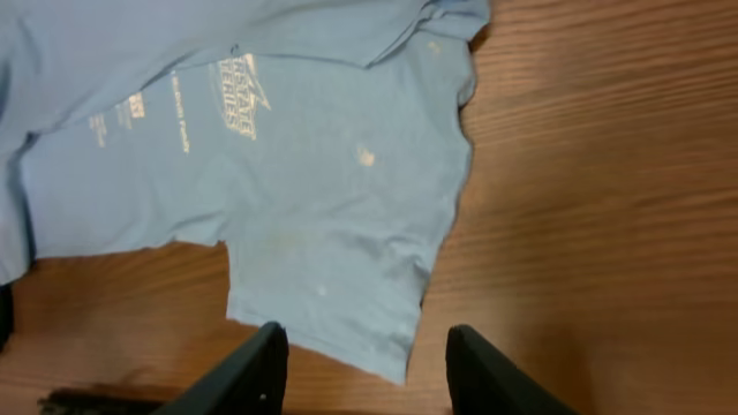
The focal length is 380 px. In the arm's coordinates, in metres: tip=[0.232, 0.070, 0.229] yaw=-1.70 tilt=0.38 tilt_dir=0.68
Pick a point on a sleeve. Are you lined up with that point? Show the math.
Sleeve: at (334, 287)
Going straight down, the gripper lands at: (445, 202)
Offset right in the picture ≈ -0.103 m
Offset up in the picture ≈ -0.091 m
Picture right, in the arm's axes = (cos(yaw), sin(yaw)) = (cos(-1.70), sin(-1.70)) = (-0.129, -0.992)
Picture up, in the arm's axes = (-sin(yaw), cos(yaw)) = (0.992, -0.129)
Move = offset right × picture right + offset up × picture up = -0.103 × (-0.129, -0.992) + (-0.091) × (0.992, -0.129) = (-0.077, 0.114) m
New position = tip + move = (0.232, 0.070) + (-0.077, 0.114) = (0.155, 0.184) m
Length of the move = √((-0.077)² + 0.114²) = 0.138 m
Lined up (within 0.02 m)? 0.138 ≥ 0.02, so no
